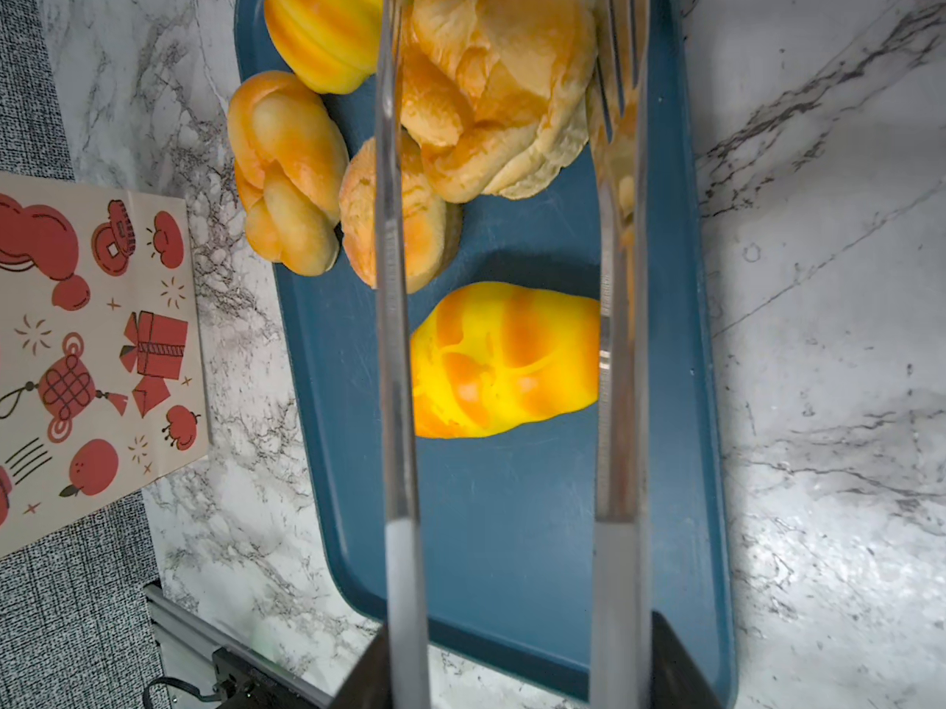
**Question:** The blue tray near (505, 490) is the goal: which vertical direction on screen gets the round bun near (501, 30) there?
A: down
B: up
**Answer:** A

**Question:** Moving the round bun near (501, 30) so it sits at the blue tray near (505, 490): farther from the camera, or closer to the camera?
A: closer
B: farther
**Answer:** B

